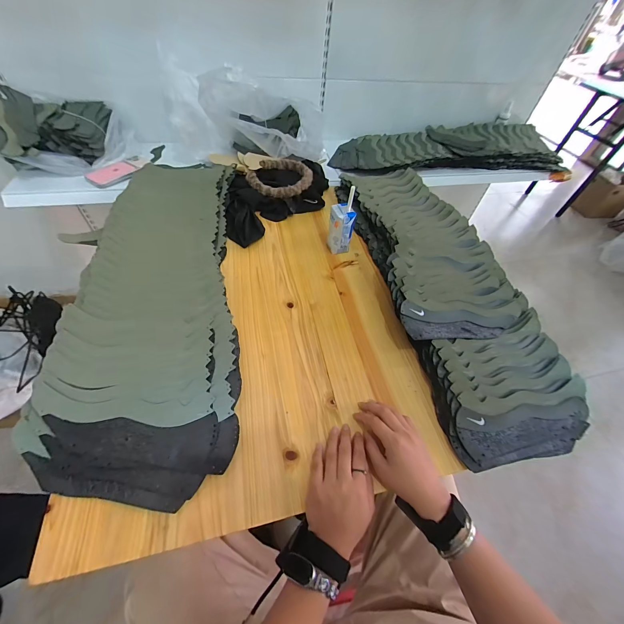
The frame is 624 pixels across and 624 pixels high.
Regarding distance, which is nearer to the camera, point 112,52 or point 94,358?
point 94,358

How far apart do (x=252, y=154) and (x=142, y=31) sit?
544 millimetres

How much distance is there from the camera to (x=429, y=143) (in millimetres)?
1140

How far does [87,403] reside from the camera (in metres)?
0.397

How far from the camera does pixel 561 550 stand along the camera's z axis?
3.770ft

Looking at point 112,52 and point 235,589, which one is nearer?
point 235,589

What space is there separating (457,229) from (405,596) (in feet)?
2.597

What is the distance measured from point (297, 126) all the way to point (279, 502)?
1.061 m

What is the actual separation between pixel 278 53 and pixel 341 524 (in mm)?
1329

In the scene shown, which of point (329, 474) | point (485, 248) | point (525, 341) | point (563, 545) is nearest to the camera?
point (329, 474)

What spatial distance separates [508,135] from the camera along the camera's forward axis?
1.383m

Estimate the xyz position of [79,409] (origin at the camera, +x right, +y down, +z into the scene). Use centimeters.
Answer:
(-32.4, 13.6, 39.1)

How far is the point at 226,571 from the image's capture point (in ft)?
1.670

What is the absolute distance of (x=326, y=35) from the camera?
919mm

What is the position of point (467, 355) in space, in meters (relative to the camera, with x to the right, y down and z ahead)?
(0.273, 0.076, 0.496)

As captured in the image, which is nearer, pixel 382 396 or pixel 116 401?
pixel 116 401

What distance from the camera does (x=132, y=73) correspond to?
0.956 m

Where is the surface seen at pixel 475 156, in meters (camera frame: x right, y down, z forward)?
(0.664, -0.633, 1.144)

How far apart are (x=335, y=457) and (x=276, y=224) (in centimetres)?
56.9

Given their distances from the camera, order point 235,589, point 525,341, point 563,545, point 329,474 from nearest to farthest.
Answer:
point 329,474, point 235,589, point 525,341, point 563,545

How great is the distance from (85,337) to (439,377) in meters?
0.582

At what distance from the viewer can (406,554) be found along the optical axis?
0.517 m

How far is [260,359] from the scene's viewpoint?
0.492 m
